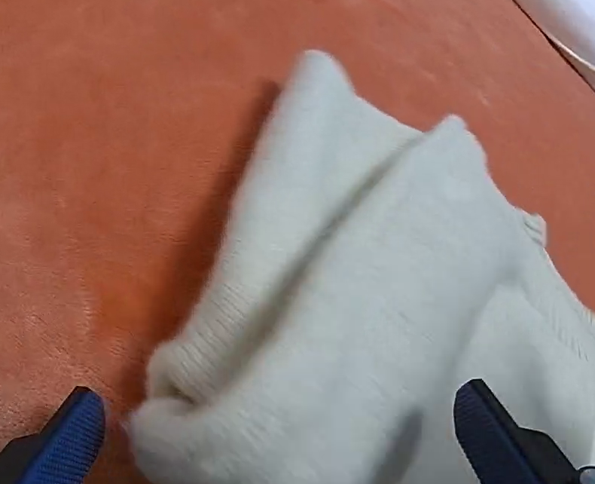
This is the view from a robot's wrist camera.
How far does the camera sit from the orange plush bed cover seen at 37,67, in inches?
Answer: 6 inches
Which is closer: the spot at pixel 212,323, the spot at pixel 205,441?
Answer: The spot at pixel 205,441
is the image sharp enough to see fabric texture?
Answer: It's a bit soft and blurry, but some of the fabric texture still shows.
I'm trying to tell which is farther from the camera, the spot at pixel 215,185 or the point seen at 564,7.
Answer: The point seen at 564,7
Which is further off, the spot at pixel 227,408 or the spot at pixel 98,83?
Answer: The spot at pixel 98,83
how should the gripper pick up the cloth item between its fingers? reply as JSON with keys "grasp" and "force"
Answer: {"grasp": "pinch a raised fold", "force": "gentle"}
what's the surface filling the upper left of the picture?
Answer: orange-red plush fabric
